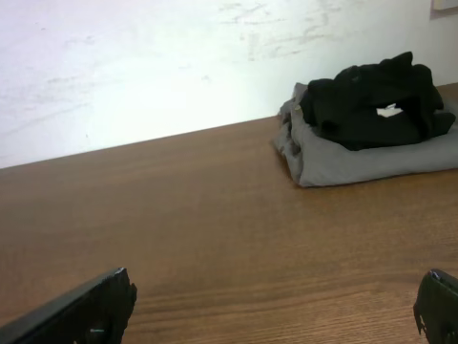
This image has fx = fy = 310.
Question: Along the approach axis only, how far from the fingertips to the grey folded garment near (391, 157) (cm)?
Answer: About 28.5cm.

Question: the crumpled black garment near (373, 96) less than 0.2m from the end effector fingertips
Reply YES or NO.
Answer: NO.

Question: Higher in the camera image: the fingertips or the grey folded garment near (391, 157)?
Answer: The grey folded garment near (391, 157).

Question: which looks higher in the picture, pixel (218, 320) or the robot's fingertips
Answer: The robot's fingertips.

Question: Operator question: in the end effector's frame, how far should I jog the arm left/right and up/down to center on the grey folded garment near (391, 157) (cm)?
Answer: 14.3cm to the right, 7.2cm down.

